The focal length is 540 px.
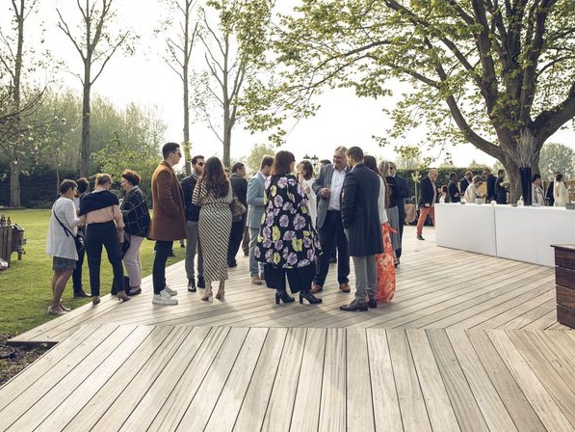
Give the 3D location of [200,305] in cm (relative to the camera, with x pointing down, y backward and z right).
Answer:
(100, -602, -97)

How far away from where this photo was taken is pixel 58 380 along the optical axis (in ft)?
12.5

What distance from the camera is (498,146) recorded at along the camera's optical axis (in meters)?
15.7

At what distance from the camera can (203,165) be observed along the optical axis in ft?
21.8

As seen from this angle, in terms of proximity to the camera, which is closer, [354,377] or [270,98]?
[354,377]

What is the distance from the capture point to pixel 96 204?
6093 mm

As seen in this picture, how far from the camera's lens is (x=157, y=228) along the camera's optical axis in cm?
604

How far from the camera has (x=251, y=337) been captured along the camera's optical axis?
465 cm

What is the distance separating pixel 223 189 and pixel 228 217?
1.14 feet

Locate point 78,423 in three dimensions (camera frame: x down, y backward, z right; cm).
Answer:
(120, -313, -121)

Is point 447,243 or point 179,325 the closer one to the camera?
point 179,325

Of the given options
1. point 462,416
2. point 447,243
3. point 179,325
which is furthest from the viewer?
point 447,243

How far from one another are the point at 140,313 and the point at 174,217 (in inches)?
44.4

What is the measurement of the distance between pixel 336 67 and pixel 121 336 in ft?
39.1

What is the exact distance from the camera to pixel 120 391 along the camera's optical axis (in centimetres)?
358

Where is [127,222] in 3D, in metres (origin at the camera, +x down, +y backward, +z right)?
(0.08, -6.55, -1.94)

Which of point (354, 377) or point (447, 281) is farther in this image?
point (447, 281)

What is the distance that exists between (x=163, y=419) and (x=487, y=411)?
1.91 m

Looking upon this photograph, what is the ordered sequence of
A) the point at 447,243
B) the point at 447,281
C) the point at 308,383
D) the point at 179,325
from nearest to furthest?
the point at 308,383
the point at 179,325
the point at 447,281
the point at 447,243

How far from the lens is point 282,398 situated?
343 cm

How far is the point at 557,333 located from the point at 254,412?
286 centimetres

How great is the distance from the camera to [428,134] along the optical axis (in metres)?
16.5

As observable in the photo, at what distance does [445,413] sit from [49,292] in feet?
20.4
